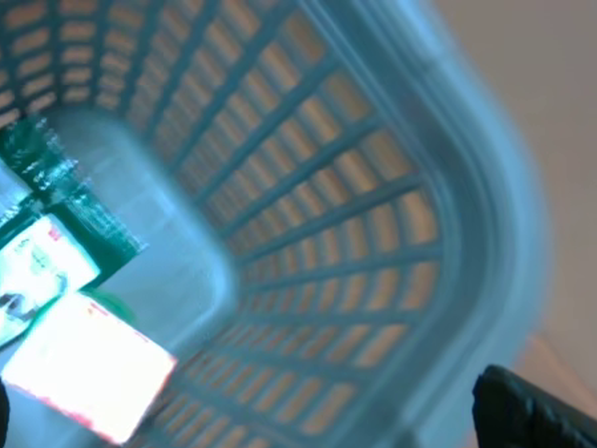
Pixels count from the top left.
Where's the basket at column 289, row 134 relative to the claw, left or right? right
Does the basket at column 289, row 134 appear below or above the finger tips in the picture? above
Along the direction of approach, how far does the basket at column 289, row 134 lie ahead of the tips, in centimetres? around 18.5 cm
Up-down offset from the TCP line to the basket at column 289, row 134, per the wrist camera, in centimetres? up: 1.6 cm
